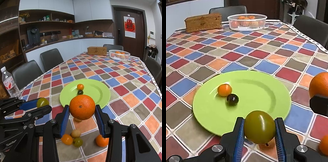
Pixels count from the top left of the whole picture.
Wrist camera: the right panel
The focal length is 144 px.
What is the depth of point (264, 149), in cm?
23.7
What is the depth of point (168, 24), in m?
1.601
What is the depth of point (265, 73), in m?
0.400
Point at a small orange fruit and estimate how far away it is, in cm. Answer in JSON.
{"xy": [224, 89], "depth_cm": 32.7}
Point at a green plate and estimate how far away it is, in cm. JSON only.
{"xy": [261, 90], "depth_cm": 36.4}
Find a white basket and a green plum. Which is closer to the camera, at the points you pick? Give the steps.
White basket: at (247, 22), depth: about 81.9 cm
Green plum: at (259, 126), depth: about 10.5 cm
Comparison: 10.5 < 81.9
Closer to the camera: green plum
